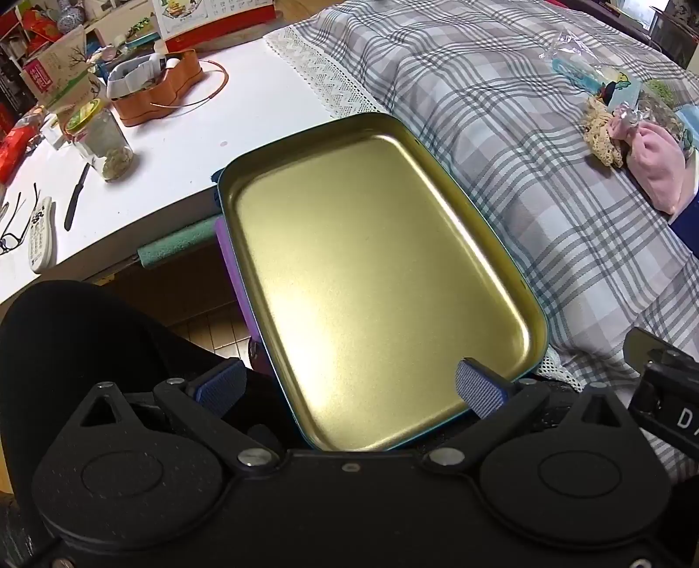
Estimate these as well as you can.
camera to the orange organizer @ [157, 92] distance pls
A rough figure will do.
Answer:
Roughly 39 centimetres.
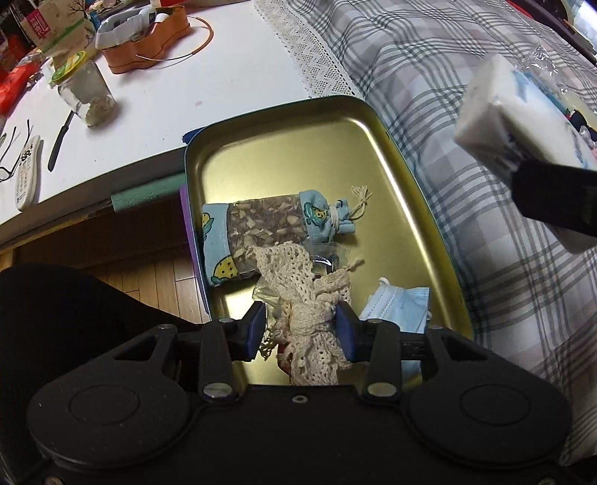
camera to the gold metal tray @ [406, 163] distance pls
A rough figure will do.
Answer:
Roughly 25 centimetres.
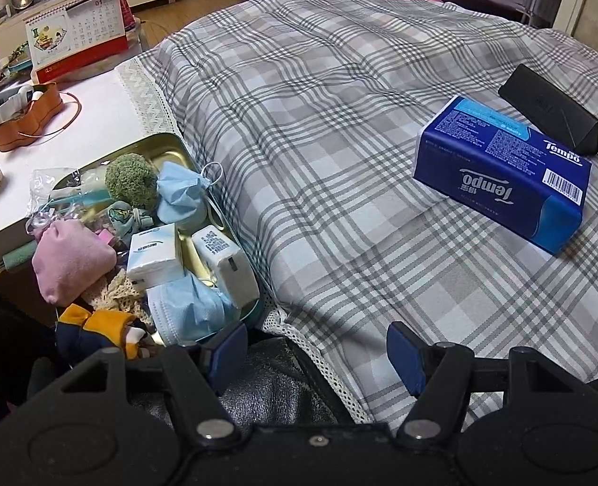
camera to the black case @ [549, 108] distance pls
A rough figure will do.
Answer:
Roughly 36 centimetres.
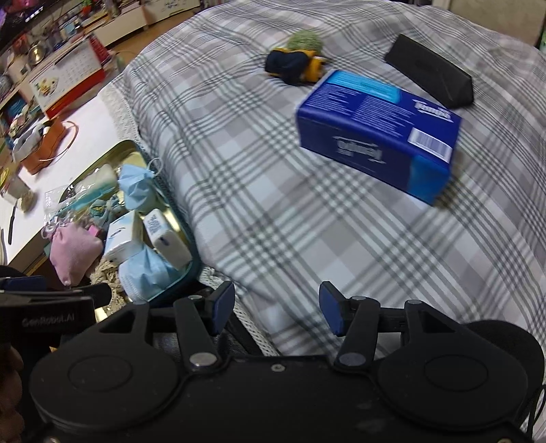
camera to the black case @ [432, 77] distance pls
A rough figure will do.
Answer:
Roughly 29 centimetres.
